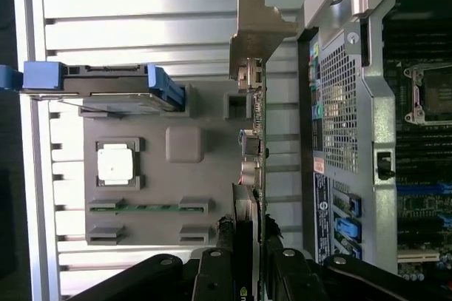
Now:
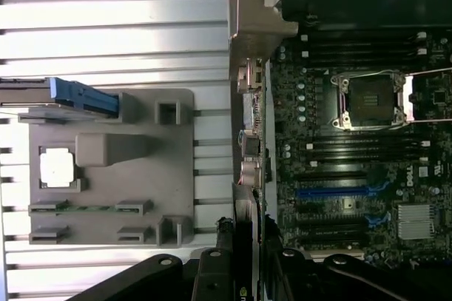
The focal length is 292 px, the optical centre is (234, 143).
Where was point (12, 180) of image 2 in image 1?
[63, 178]
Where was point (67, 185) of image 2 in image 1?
[126, 182]
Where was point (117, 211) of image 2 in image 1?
[180, 210]
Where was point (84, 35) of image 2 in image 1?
[141, 24]
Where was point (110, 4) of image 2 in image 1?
out of view
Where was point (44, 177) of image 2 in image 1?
[102, 174]
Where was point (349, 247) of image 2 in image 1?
[423, 247]
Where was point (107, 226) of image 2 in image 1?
[166, 226]
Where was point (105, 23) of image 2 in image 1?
[163, 11]
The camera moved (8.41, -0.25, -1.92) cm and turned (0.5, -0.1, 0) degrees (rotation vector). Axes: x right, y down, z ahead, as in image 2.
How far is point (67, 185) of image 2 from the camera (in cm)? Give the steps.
In image 1: (126, 182)
Lens distortion: small
Without the rotation = (126, 182) rotated by (-0.5, 0.1, 0) degrees = (126, 185)
Disparity in x = 126 - 67 = 59 px
Pixels from centre = 126 - 234 = -108 px
Depth = (focal length * move right - pixels from centre * move ahead) / disparity = (292 * 8.41 - (-108) * (-1.92)) / 59 = (2455.72 - 207.36) / 59 = 2248.36 / 59 = 38.1 cm
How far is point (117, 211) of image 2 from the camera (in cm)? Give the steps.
In image 1: (180, 210)
Lens distortion: small
Without the rotation = (180, 210) rotated by (-0.5, 0.1, 0) degrees = (180, 213)
Disparity in x = 180 - 117 = 63 px
Pixels from centre = 180 - 234 = -54 px
Depth = (focal length * move right - pixels from centre * move ahead) / disparity = (292 * 8.41 - (-54) * (-1.92)) / 63 = (2455.72 - 103.68) / 63 = 2352.04 / 63 = 37.3 cm
